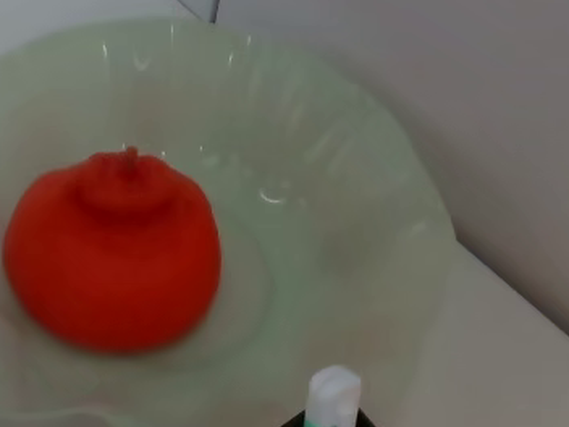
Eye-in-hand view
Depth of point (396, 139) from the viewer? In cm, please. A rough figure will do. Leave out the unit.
43

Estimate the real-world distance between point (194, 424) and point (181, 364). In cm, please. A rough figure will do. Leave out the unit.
3

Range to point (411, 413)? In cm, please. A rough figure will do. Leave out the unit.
40

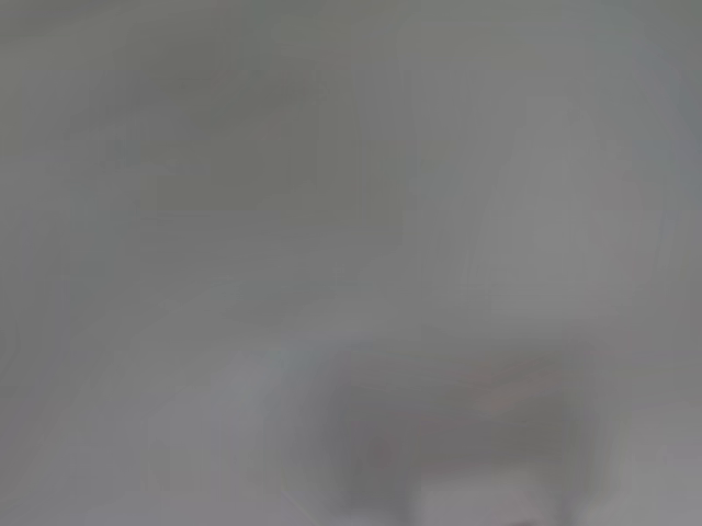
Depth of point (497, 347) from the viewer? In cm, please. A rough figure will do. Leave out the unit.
22

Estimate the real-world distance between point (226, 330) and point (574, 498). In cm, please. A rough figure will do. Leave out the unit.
12

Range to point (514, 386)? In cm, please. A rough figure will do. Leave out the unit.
21

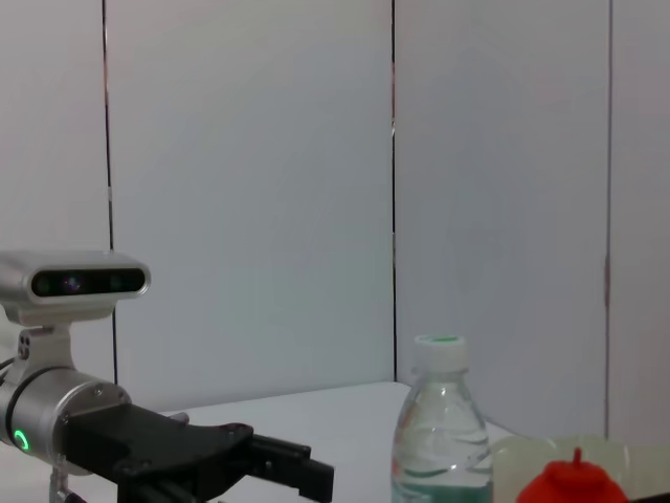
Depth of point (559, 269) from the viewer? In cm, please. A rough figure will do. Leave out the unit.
66

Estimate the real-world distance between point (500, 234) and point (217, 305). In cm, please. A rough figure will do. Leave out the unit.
39

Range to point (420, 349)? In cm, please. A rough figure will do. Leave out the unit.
37

